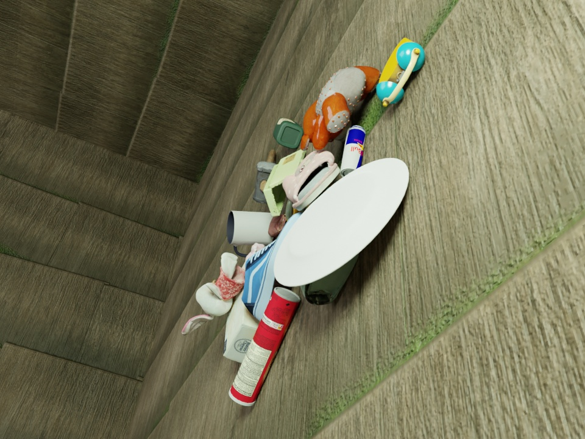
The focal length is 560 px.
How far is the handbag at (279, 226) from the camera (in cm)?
123.3
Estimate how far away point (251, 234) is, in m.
1.288
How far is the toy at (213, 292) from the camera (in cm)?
120.0
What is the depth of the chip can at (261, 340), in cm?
99.8
